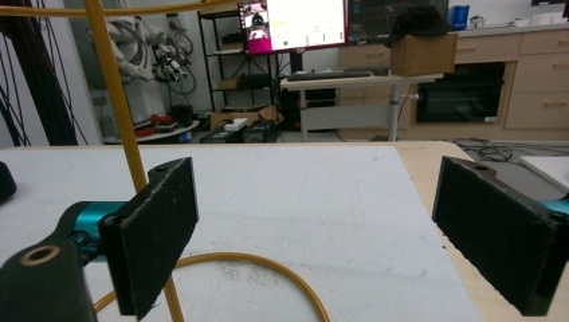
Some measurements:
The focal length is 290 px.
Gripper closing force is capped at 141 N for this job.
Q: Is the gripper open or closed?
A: The gripper is open.
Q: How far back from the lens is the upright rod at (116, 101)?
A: That's 4.3 inches.
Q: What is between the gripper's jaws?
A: The gripper isn't holding anything between its jaws.
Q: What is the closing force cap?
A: The closing force cap is 141 N.
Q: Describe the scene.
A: A white-topped table with a light wood edge fills the foreground, with two black gripper jaws at the sides and a yellow cable looping across the left. Behind it is a lab-like room with a robot arm, a black shelf, a lit screen and a desk. Wooden cabinets with drawers stand at the back right.
